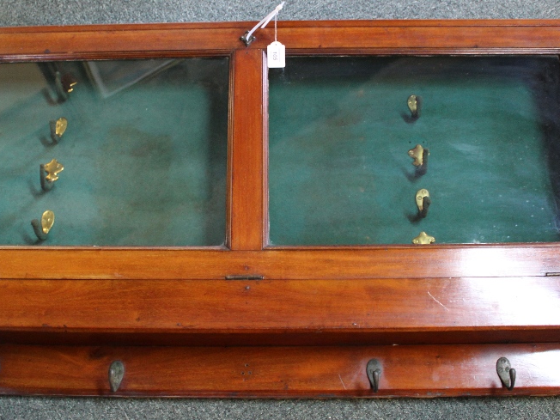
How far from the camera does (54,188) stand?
1073 mm

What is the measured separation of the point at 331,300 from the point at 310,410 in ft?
0.80

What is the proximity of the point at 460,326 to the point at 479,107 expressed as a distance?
0.39 metres

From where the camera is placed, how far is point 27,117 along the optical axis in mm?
1124

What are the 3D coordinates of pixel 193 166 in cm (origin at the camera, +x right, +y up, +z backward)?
(-14, 7, -106)

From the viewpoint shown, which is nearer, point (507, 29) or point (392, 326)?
point (392, 326)

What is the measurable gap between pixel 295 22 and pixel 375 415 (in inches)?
25.9

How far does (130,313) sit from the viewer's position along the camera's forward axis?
949 mm

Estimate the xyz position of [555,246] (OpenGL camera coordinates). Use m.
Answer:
(0.40, -0.05, -1.01)

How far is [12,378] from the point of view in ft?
3.40

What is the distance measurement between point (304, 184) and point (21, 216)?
44cm

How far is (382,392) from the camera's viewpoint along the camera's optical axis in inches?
41.0

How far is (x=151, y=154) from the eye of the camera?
1.09 metres

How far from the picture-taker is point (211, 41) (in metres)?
1.12

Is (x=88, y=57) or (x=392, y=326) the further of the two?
(x=88, y=57)

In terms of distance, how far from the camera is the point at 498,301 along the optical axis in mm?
971

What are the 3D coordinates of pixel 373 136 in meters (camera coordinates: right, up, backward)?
(0.15, 0.12, -1.11)

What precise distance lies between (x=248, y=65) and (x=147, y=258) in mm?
356

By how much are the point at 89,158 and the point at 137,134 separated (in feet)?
0.29

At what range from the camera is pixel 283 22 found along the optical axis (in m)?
1.13
